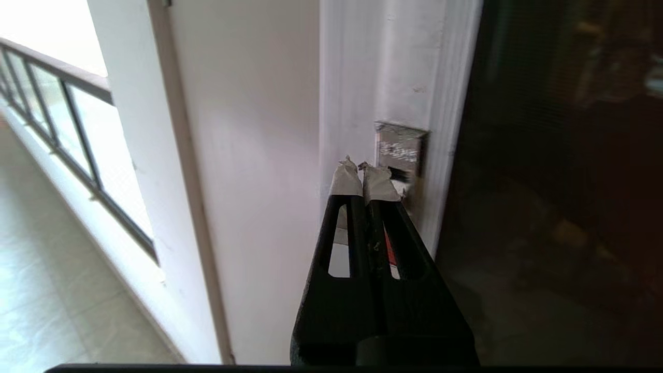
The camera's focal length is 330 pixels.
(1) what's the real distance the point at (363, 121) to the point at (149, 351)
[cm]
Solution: 194.2 centimetres
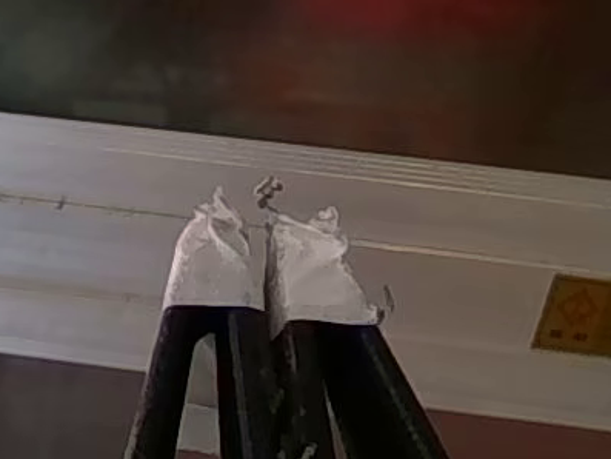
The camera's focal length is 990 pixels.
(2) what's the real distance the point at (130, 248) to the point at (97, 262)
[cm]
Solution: 1.5 centimetres
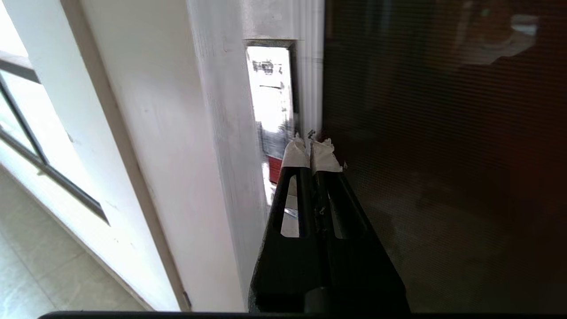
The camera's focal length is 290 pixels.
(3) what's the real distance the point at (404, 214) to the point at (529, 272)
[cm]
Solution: 5.8 centimetres
